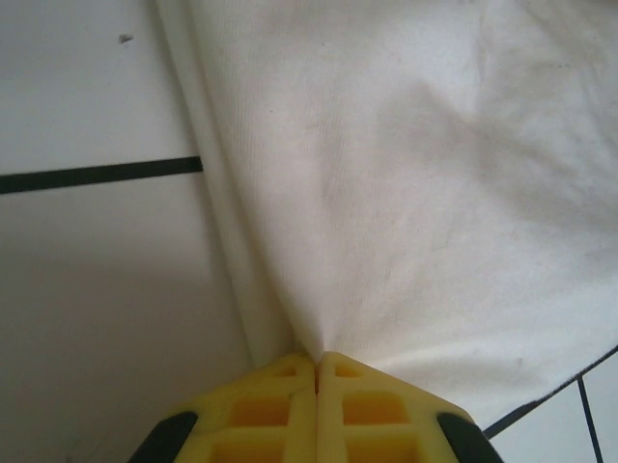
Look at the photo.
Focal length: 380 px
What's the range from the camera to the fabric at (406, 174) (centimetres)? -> It's roughly 12.0 centimetres from the lens.
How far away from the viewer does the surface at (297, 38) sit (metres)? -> Roughly 0.107 metres from the viewpoint.
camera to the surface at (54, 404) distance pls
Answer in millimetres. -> It's roughly 74 millimetres from the lens.
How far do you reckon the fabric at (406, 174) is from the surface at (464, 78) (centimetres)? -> That's roughly 4.9 centimetres.
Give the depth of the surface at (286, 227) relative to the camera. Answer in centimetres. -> 9.9 centimetres, roughly.
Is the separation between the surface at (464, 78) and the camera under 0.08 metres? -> Nope
